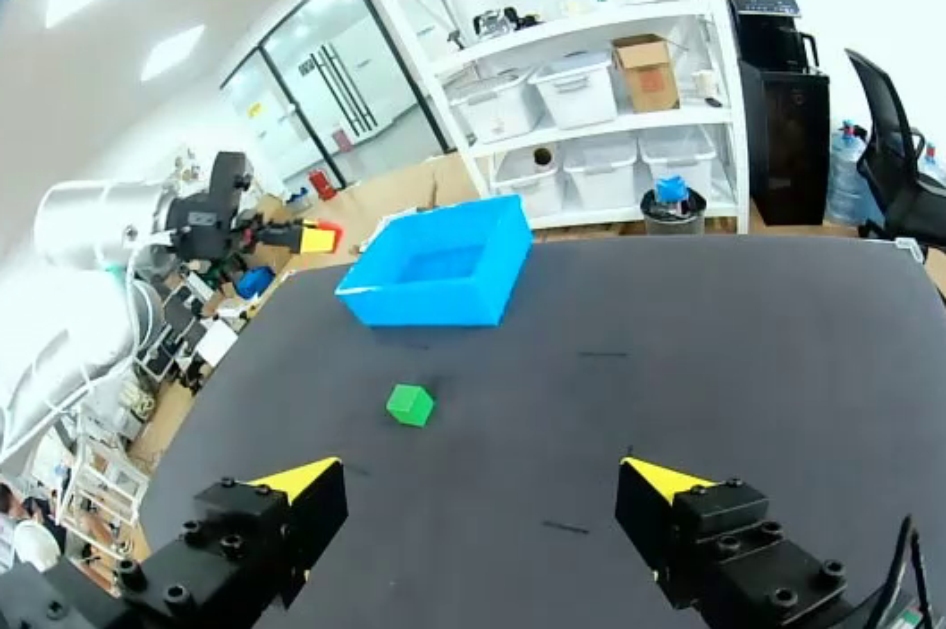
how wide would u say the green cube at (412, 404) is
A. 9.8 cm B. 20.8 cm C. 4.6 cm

C.

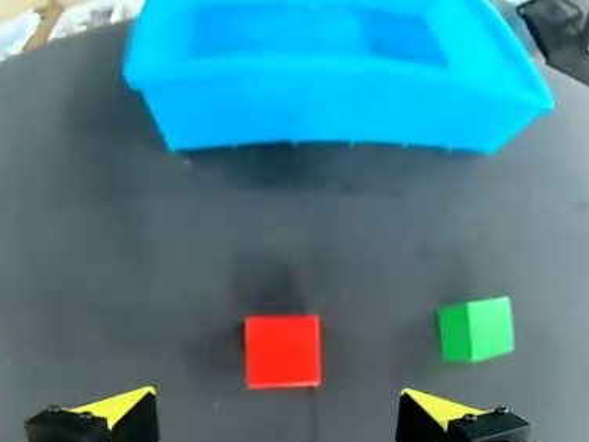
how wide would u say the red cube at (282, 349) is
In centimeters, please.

3.2 cm

